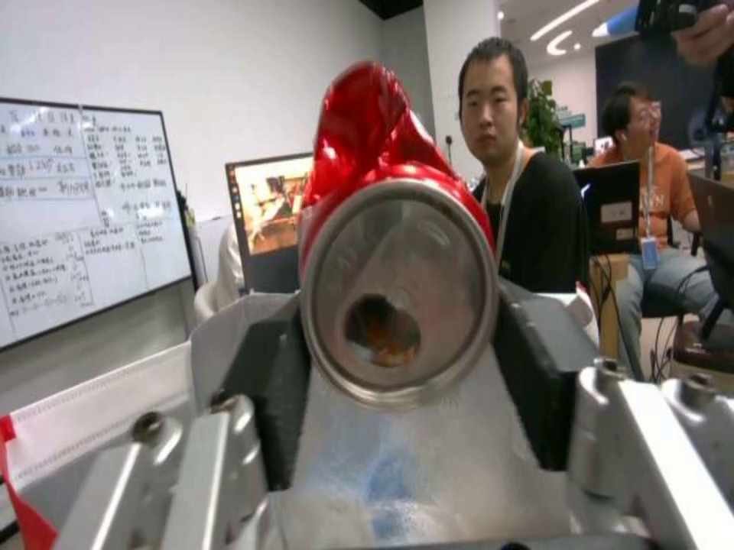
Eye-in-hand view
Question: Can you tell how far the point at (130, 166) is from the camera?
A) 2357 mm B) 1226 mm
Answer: A

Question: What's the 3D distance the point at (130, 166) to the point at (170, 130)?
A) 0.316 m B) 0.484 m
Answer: B

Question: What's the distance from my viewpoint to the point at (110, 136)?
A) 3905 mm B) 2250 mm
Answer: B

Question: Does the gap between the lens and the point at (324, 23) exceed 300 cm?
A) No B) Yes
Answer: B

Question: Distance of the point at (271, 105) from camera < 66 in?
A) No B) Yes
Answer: A

